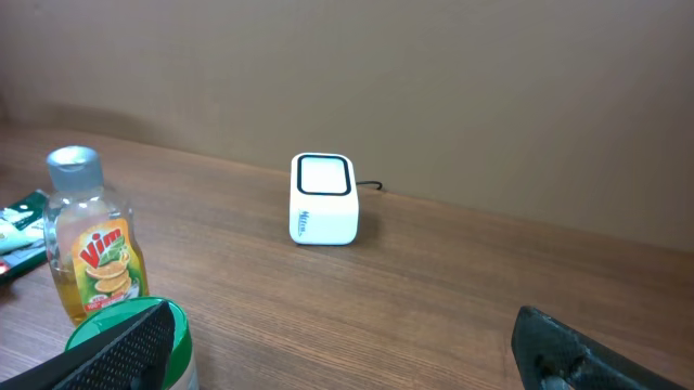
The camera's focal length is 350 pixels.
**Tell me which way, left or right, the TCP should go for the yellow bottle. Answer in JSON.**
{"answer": "left"}

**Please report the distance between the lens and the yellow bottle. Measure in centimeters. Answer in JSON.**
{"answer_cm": 26.7}

